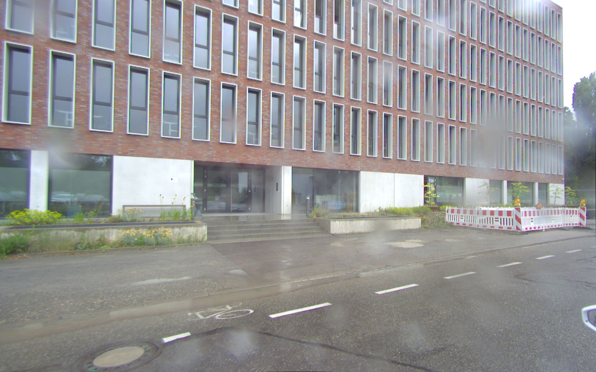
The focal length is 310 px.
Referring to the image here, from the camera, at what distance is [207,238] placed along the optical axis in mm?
10724

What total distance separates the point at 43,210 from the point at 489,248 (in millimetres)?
14161

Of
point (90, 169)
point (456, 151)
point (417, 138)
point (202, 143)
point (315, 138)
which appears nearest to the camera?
point (90, 169)

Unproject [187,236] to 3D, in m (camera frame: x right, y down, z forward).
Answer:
(-3.73, 1.52, 10.06)

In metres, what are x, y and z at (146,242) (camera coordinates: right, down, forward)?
(-4.63, 1.59, 9.23)

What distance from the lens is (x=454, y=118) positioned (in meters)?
24.3

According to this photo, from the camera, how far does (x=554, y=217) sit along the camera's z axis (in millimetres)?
15977

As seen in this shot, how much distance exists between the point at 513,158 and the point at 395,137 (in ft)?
48.9

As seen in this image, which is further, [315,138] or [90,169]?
[315,138]

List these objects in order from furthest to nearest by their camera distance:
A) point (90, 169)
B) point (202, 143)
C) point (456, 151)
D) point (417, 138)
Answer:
point (456, 151), point (417, 138), point (202, 143), point (90, 169)

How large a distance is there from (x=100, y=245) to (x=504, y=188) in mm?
30553

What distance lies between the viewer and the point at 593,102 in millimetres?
63144

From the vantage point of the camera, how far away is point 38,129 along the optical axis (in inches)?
470

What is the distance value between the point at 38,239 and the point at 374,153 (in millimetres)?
17276

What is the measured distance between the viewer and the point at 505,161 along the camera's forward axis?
27.6 m

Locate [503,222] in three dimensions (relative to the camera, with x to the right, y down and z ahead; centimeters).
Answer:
(974, 156, 1466)

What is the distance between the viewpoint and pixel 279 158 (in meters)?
16.9

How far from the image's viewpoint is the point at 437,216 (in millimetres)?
16949

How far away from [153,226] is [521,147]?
32.4 meters

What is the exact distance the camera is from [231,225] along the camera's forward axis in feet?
39.2

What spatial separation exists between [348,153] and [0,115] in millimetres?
16195

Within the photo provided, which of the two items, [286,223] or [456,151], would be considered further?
[456,151]
